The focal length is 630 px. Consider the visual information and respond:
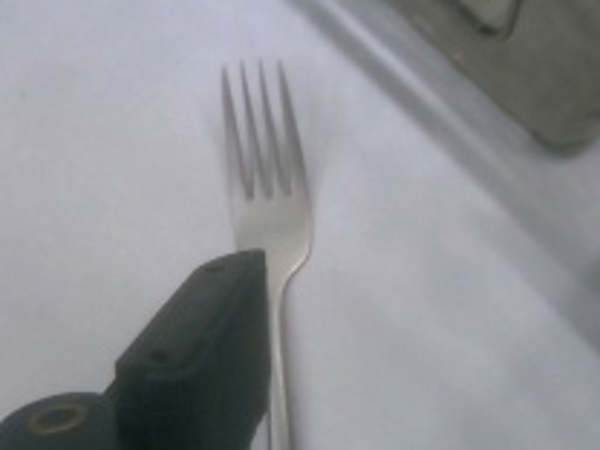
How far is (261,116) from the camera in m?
0.208

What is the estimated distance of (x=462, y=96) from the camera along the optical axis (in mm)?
200

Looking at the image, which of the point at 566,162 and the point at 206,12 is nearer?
the point at 566,162

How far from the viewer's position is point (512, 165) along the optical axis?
19.2 cm

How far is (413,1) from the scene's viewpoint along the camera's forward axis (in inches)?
7.61

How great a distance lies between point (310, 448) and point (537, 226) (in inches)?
3.76

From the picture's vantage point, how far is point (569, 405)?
172 mm

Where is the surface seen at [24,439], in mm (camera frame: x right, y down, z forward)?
(-27, 22, 66)

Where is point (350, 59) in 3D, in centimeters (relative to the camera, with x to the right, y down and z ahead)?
(1.7, -5.5, 20.9)

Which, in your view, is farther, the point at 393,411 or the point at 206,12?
the point at 206,12

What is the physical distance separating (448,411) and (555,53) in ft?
0.336

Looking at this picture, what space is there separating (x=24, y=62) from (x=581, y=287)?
0.195m

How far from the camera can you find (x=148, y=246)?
202 millimetres

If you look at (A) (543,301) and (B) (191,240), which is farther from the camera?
(B) (191,240)

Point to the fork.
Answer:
[272, 281]

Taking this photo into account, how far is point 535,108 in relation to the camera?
0.177 meters

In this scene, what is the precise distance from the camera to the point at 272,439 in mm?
181
